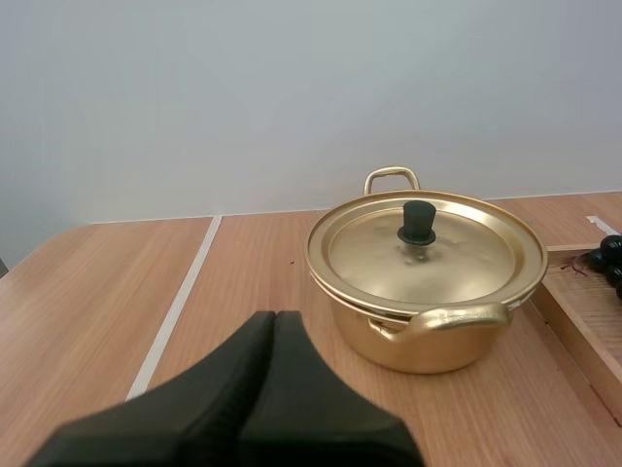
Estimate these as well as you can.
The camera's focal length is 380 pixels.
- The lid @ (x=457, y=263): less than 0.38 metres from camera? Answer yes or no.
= yes
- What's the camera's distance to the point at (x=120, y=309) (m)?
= 0.353
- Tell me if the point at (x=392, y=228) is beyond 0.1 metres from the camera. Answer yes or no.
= yes
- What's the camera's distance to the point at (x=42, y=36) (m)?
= 0.393
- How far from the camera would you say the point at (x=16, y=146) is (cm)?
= 45.7
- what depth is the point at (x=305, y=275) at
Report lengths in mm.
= 379
